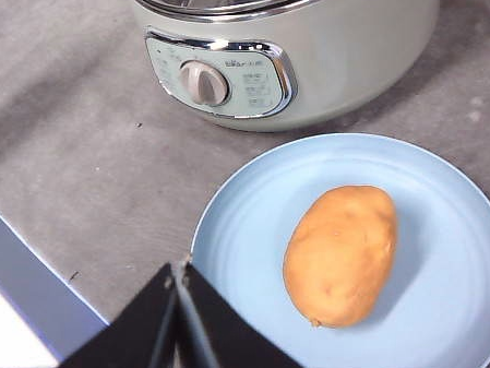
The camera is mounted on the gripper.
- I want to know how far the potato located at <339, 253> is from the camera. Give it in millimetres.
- around 287 millimetres
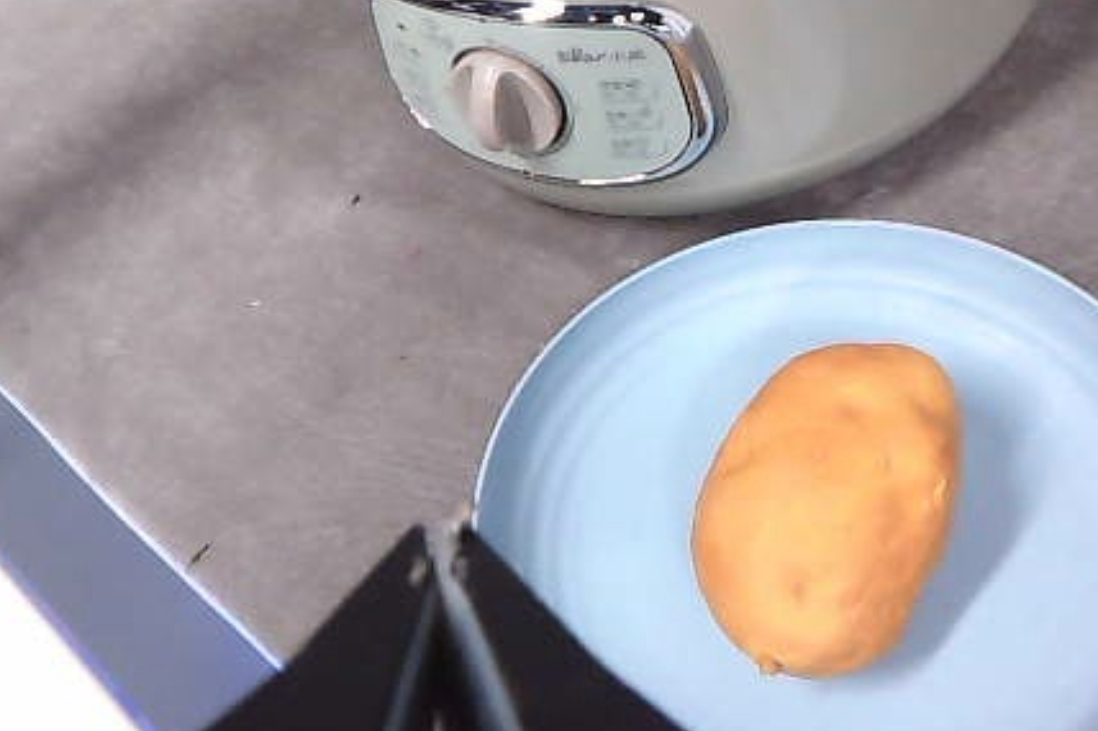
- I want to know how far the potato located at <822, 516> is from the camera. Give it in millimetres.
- around 286 millimetres
